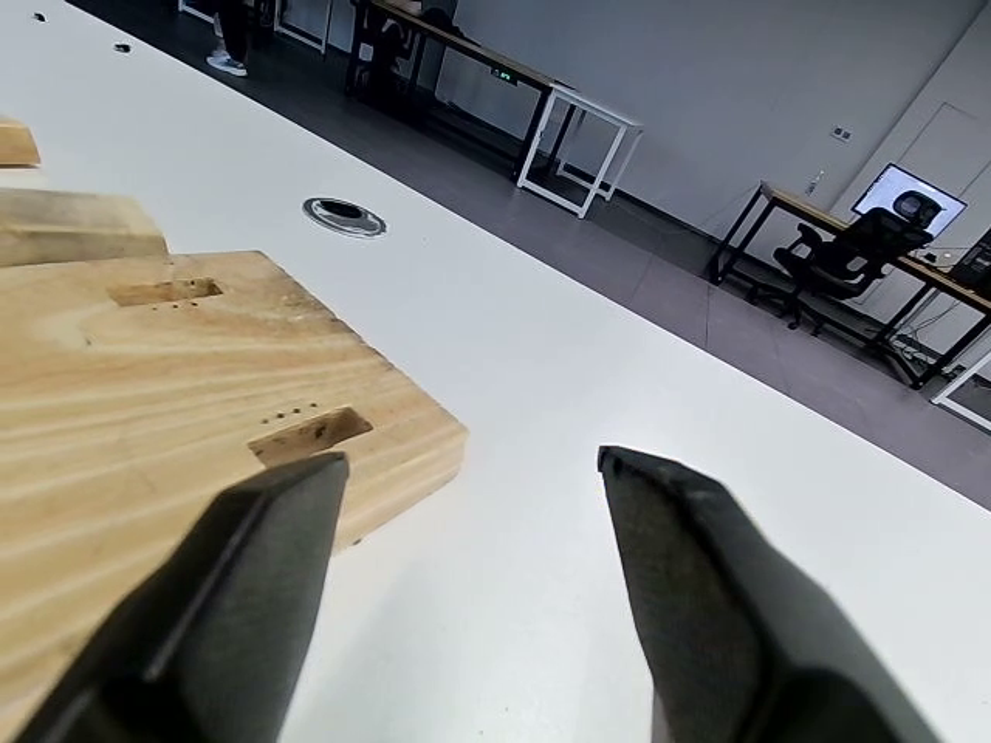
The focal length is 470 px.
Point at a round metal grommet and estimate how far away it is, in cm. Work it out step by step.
Pixel: (352, 220)
Edges: (304, 204), (384, 231)
Size in the image = sqrt((384 - 304)**2 + (231 - 204)**2) = 84 px
True size ~ 5.2 cm
Distance = focal length * true size / size in the image = 470 * 5.2 / 84 = 29.1 cm
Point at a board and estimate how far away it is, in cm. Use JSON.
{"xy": [160, 380], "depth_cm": 13.3}
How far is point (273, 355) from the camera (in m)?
0.156
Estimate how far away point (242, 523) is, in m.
0.065
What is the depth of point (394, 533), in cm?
14.6
